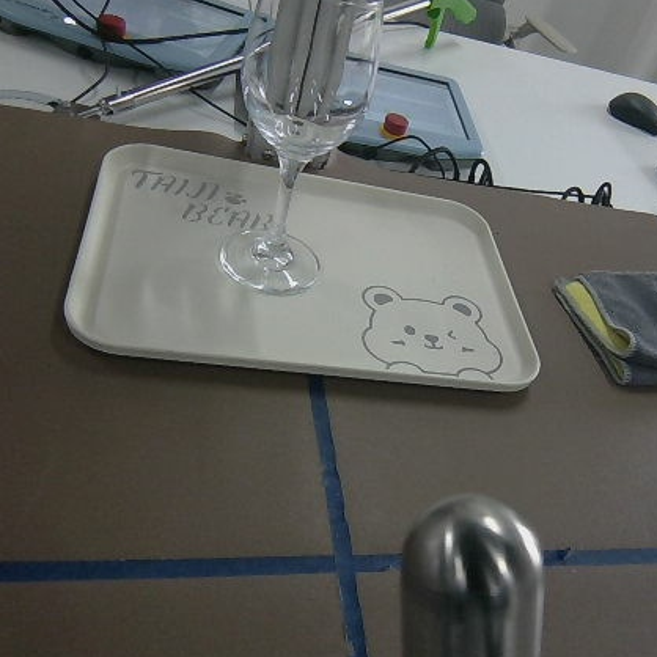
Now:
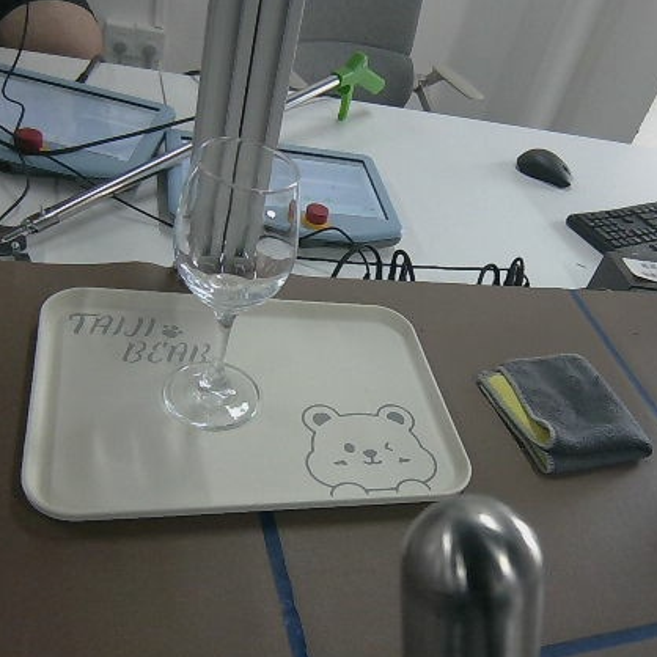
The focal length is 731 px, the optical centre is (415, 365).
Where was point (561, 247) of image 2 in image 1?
[650, 190]
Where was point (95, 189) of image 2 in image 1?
[173, 79]
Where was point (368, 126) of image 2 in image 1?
[456, 56]
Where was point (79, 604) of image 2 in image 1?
[110, 434]
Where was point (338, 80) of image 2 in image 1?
[429, 1]
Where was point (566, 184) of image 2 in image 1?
out of view
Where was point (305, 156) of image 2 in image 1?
[387, 73]
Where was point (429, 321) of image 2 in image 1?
[506, 224]
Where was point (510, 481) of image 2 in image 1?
[580, 386]
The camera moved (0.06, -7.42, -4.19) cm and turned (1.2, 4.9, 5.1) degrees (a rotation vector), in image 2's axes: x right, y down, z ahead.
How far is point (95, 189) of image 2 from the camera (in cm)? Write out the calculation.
In image 1: (173, 79)
Lens distortion: small
With the camera's turn undone = (173, 79) rotated by (-1.2, -4.9, -5.1) degrees = (79, 113)
Disparity in y = 113 − 189 = -76 px
Pixels from centre = 113 − 365 = -252 px
Depth = (focal length × move down − pixels from centre × move ahead) / disparity = (731 × (-7.42) − (-252) × (-4.19)) / (-76) = (-5424.02 − 1055.88) / (-76) = -6479.9 / (-76) = 85.3 cm
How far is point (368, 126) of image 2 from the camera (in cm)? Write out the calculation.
In image 1: (456, 56)
Lens distortion: small
With the camera's turn undone = (456, 56) rotated by (-1.2, -4.9, -5.1) degrees = (367, 74)
Disparity in y = 74 − 126 = -52 px
Pixels from centre = 74 − 365 = -291 px
Depth = (focal length × move down − pixels from centre × move ahead) / disparity = (731 × (-7.42) − (-291) × (-4.19)) / (-52) = (-5424.02 − 1219.29) / (-52) = -6643.31 / (-52) = 127.8 cm
